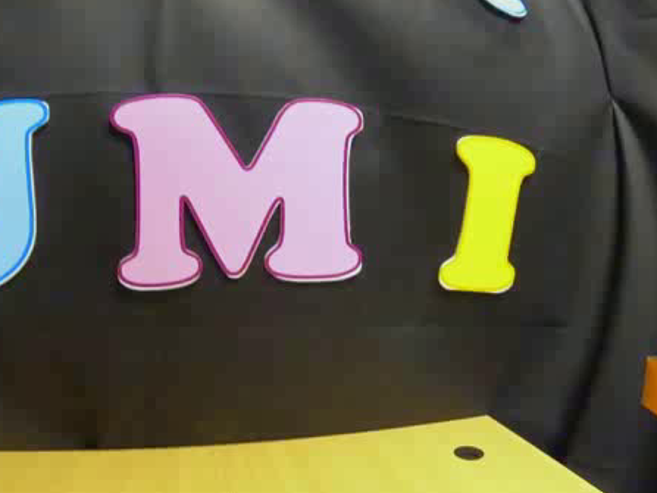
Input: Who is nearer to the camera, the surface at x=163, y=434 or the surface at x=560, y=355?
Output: The surface at x=163, y=434
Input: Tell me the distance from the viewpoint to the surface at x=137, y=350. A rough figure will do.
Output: 63cm
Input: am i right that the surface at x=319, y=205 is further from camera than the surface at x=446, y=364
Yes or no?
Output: No
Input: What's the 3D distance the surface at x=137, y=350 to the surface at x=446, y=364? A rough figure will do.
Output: 53cm
